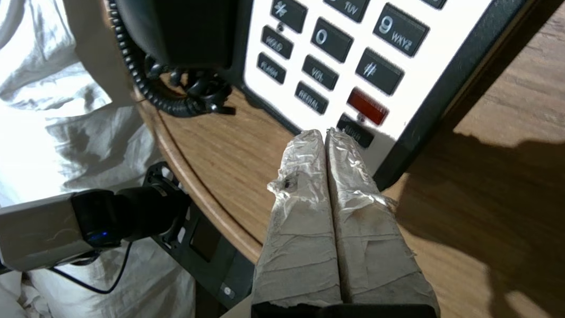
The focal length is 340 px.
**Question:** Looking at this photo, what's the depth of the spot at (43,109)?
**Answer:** 54.8 cm

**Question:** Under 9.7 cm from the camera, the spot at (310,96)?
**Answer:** no

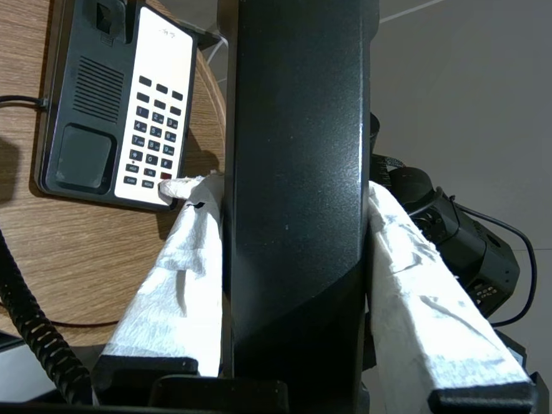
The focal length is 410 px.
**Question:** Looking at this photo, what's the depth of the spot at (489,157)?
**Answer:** 77.8 cm

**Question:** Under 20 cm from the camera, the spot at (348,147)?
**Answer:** yes

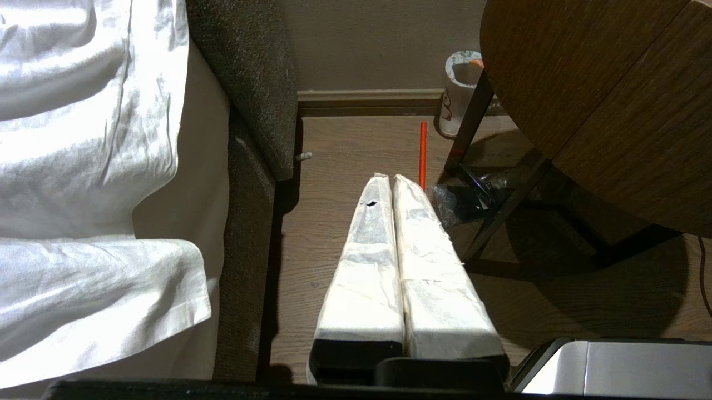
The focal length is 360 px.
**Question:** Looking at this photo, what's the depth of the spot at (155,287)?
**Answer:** 19.7 cm

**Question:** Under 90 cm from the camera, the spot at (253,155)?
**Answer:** yes

